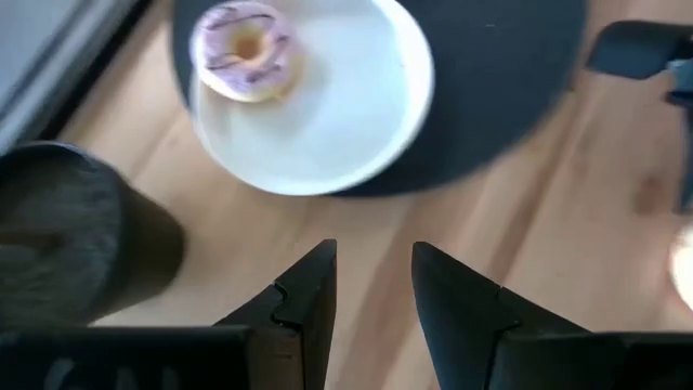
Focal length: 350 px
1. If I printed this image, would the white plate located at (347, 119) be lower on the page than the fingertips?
no
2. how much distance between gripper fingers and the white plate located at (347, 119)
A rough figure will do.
20 centimetres
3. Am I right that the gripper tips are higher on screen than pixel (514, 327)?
yes
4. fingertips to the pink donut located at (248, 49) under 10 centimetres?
no
